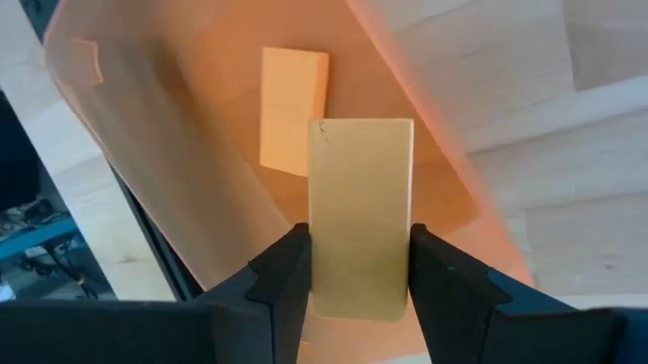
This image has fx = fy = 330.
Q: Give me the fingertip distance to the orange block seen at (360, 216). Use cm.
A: ~2.0 centimeters
